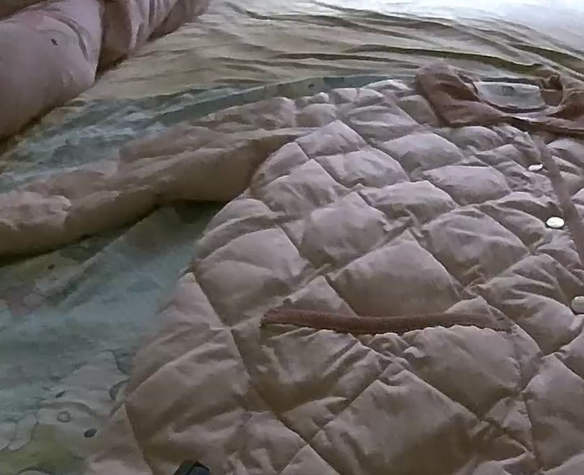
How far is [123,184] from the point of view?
466 mm

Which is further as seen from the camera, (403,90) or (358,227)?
(403,90)

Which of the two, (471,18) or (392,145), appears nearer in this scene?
(392,145)

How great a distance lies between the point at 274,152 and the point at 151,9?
843mm

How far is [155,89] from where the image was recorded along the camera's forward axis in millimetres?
813

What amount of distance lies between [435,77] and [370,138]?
168mm

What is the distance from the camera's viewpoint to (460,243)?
288 mm

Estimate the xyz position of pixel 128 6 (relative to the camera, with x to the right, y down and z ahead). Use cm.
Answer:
(-38.0, -51.0, 97.4)

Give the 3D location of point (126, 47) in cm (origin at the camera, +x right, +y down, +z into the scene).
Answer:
(-38.8, -43.2, 102.6)

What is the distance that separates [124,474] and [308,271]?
0.492 feet

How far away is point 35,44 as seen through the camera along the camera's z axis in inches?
30.40

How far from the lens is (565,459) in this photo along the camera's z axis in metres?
0.167

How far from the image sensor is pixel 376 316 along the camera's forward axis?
25.1cm

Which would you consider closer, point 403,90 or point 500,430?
point 500,430

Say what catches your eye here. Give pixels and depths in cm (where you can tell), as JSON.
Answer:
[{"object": "quilted pink coat", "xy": [497, 334], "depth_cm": 22.4}, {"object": "puffy pink duvet", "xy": [11, 60]}]

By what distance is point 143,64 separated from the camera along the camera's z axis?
3.195 feet

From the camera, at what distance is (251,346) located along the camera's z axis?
0.819 ft

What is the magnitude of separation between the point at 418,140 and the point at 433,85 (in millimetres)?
140
